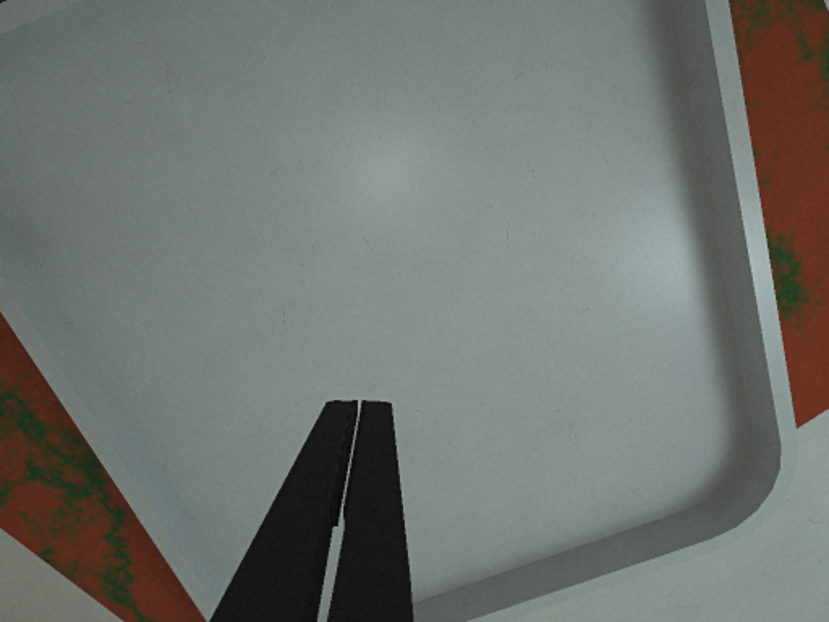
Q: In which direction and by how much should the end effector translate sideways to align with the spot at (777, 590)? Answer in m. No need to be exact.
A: Best guess: 0.21 metres to the right.
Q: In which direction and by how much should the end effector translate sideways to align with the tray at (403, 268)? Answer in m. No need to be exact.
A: Best guess: 0.01 metres to the right.
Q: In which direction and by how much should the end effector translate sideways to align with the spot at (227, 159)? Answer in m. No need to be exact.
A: Best guess: 0.06 metres to the left.
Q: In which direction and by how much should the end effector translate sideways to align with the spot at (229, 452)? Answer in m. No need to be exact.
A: Best guess: 0.07 metres to the left.
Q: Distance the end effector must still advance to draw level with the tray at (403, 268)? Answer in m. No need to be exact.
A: 0.09 metres forward.
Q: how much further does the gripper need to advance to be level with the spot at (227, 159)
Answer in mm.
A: Around 91 millimetres to go.
